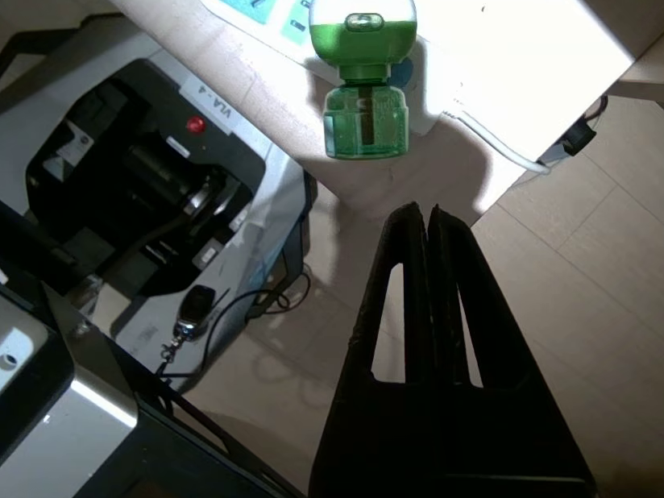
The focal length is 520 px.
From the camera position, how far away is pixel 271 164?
928mm

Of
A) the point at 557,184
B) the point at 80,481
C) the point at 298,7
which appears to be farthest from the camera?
the point at 557,184

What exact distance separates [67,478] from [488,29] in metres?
0.426

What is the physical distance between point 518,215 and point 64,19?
3.470ft

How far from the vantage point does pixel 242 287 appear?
0.957 meters

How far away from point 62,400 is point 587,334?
1.220 meters

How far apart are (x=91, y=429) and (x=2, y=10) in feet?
3.509

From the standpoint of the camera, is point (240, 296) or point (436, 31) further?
point (240, 296)

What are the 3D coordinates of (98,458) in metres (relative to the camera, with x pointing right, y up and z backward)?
(-0.164, -0.148, -0.383)

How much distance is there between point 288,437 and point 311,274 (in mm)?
483

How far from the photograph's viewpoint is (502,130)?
355 millimetres

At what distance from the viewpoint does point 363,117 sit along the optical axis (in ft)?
0.881

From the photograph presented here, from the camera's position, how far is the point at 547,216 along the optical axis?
117.8cm

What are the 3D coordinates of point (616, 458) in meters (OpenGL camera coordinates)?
(0.781, -0.579, -1.363)

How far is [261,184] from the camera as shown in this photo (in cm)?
94.1

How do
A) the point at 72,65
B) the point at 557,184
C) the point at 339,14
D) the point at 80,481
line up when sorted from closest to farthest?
the point at 339,14 < the point at 80,481 < the point at 72,65 < the point at 557,184

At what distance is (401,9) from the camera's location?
249 mm

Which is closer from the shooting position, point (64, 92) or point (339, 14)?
point (339, 14)

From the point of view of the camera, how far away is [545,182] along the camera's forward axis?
3.810 ft

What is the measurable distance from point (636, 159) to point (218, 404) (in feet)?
3.890

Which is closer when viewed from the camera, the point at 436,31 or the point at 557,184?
the point at 436,31

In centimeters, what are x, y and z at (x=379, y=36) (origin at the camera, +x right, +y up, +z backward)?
(2.3, 10.3, -24.9)

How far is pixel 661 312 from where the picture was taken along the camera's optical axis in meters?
1.219
